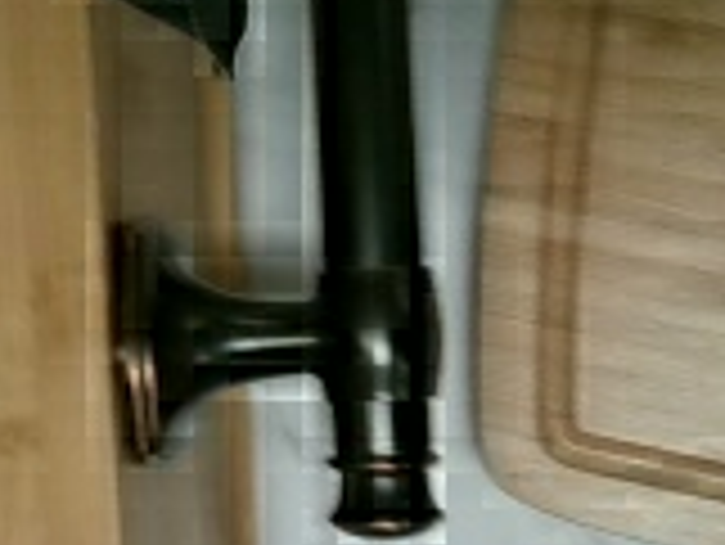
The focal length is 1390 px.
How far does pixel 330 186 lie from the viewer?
0.969 feet

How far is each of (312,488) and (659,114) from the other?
5.32 inches

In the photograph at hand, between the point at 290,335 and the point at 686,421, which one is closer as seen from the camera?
the point at 290,335

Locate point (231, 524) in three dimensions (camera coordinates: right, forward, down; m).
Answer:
(-0.035, 0.365, 0.067)

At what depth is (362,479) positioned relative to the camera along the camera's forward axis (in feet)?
0.950

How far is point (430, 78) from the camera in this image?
0.377m

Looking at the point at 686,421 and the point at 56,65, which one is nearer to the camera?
the point at 56,65

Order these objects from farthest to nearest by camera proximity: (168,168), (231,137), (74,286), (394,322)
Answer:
(231,137), (168,168), (394,322), (74,286)

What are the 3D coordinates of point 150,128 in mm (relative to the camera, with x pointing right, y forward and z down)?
(-47, 312, -32)

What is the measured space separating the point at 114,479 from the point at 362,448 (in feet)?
0.187

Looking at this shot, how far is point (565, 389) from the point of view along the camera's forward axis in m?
0.359

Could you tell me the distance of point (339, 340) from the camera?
29.0cm

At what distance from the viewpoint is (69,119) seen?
0.258 m

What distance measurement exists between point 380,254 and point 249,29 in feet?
0.373

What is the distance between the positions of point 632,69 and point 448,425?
0.342ft

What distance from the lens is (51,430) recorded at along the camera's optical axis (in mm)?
257

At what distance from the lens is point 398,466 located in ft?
0.947

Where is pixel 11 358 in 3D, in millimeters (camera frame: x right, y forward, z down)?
(-66, 258, 16)

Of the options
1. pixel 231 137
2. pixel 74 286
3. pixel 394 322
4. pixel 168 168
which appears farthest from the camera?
pixel 231 137

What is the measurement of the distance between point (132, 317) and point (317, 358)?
43mm

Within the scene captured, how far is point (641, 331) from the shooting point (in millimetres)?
358

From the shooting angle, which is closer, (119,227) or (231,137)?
(119,227)

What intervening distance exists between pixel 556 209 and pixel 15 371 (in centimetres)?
15.8
